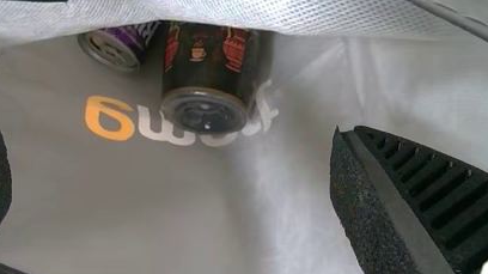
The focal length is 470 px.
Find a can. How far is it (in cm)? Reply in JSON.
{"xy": [209, 61], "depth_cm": 31.2}
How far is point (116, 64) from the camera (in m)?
0.360
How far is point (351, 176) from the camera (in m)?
0.103
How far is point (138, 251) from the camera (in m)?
0.232
